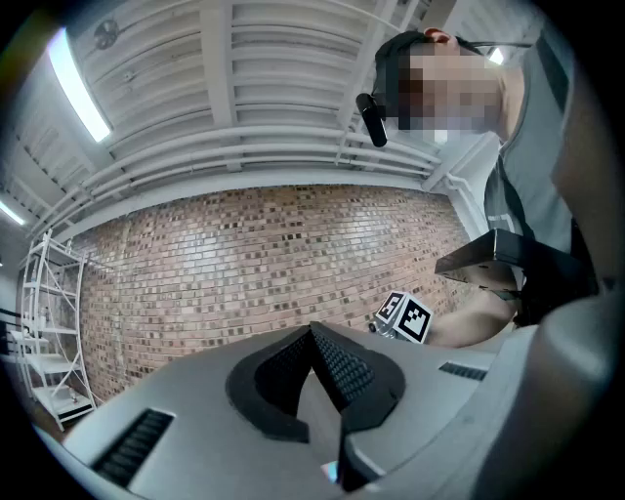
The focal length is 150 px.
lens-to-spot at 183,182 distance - 1.23 m.
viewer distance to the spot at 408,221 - 1.62 m.
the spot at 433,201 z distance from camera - 1.97 m.
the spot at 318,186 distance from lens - 1.54 m.
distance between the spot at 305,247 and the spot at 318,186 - 0.75 m.
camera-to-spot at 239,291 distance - 1.00 m.
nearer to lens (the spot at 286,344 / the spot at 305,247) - The spot at 286,344.
